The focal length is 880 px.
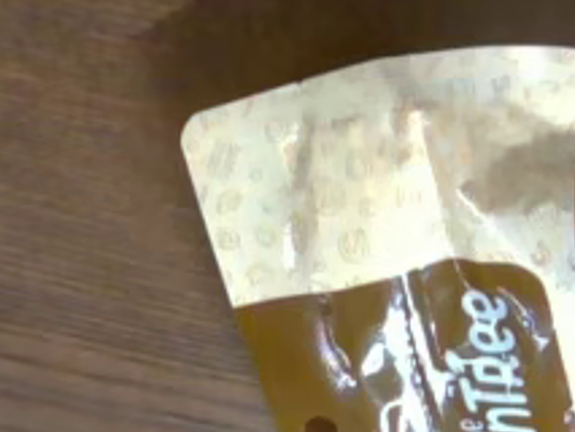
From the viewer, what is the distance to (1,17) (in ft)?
0.669

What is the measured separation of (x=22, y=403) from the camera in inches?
9.02

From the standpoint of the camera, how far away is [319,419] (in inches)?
8.54

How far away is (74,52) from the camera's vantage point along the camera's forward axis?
207 millimetres

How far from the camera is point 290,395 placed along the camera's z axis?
213 millimetres

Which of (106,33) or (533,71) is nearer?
(533,71)

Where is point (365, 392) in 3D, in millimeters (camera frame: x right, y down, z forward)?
(17, 41, 208)

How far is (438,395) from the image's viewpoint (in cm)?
20.5

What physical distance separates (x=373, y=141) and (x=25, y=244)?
92 mm

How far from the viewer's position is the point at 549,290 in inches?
7.40

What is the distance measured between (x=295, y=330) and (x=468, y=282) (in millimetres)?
40

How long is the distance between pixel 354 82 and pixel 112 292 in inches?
3.27

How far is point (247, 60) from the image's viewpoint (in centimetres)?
20.9

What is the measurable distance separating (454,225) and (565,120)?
29mm

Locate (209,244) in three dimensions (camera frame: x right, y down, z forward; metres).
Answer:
(-0.020, 0.007, 0.219)

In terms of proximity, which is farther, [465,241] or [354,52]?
[354,52]
